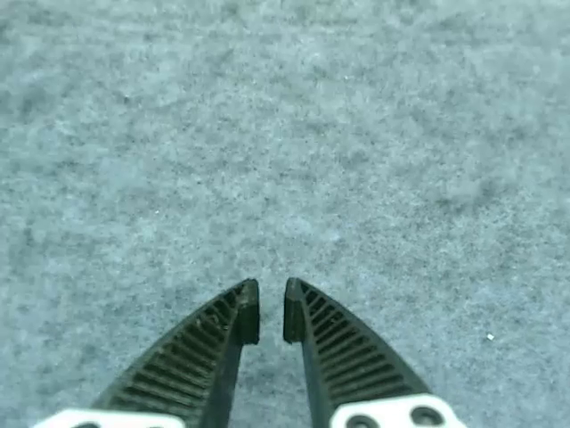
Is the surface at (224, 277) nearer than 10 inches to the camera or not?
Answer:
Yep.
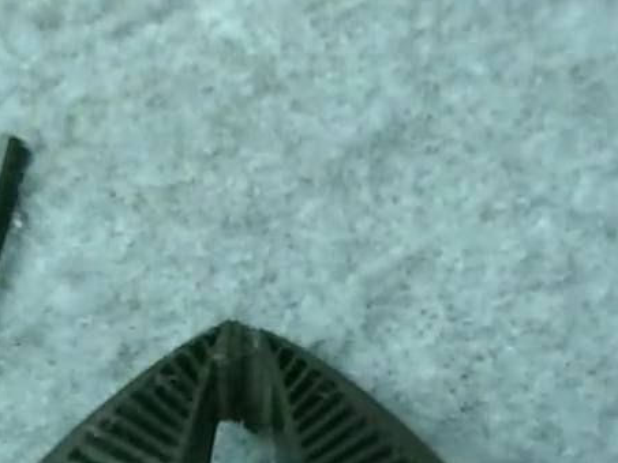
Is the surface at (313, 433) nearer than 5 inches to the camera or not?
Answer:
Yep.
